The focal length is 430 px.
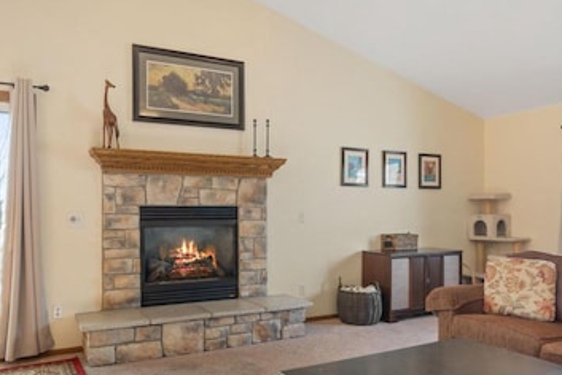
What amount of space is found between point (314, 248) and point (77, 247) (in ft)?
8.22

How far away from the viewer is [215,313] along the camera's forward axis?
3.68m

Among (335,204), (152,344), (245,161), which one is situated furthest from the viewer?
(335,204)

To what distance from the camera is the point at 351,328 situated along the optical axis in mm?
4535

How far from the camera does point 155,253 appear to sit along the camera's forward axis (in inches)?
156

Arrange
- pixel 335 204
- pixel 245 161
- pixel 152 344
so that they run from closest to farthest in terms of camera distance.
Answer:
pixel 152 344, pixel 245 161, pixel 335 204

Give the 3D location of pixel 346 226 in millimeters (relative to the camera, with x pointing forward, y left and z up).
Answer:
(5144, -736, -467)

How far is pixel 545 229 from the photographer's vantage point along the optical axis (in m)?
5.56

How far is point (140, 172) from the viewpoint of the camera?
152 inches

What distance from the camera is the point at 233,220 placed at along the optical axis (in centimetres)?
433

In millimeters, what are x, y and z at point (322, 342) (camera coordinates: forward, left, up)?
(4004, -365, -1441)

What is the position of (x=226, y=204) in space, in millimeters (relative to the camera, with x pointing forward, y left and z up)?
(4302, 558, -176)

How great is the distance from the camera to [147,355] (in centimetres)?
337

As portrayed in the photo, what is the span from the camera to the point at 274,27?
4.74 m

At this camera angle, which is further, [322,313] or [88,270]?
[322,313]

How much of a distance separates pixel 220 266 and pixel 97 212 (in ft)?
4.32

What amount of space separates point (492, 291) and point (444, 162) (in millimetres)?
2913

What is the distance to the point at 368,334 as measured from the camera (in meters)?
4.33

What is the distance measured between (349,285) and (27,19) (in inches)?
165

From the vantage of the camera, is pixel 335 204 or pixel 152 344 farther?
pixel 335 204

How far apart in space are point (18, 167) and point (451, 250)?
15.7 feet

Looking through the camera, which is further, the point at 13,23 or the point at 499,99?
the point at 499,99

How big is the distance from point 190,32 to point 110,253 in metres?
2.25
